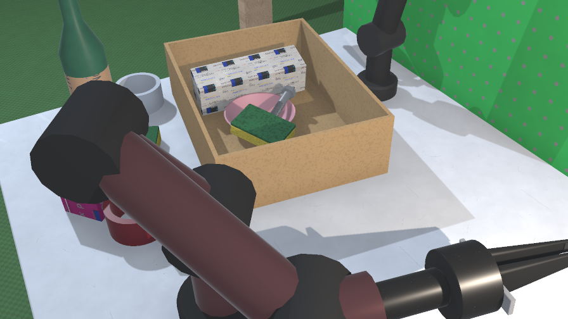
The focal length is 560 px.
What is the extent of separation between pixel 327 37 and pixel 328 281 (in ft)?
3.094

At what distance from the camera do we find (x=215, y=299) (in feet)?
2.281

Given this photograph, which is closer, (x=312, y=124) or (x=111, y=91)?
(x=111, y=91)

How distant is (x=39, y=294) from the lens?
793 millimetres

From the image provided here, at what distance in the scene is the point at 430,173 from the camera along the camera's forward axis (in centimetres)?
98.2

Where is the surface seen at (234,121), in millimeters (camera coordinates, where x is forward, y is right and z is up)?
(995, -87, 67)

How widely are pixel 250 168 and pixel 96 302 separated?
0.292 meters

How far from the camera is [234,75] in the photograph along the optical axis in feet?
3.629

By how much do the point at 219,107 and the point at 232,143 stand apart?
10.9cm

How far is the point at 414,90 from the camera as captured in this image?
1.193 metres

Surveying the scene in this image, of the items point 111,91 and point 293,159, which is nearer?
point 111,91

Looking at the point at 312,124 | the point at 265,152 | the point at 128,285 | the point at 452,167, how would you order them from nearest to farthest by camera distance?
the point at 128,285 < the point at 265,152 < the point at 452,167 < the point at 312,124

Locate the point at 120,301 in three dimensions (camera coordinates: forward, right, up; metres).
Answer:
(0.781, -0.228, -0.198)

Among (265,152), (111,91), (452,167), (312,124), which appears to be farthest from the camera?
(312,124)

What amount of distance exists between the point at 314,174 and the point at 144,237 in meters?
0.287

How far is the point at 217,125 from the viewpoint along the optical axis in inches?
43.34

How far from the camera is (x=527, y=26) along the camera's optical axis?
940 millimetres

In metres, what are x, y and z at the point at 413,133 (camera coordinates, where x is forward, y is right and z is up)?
(1.072, 0.247, 0.049)

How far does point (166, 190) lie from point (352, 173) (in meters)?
0.462

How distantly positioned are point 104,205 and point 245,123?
0.279 metres

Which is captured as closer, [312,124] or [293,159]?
[293,159]

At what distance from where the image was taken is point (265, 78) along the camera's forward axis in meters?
1.114

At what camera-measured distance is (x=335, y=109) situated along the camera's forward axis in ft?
3.712
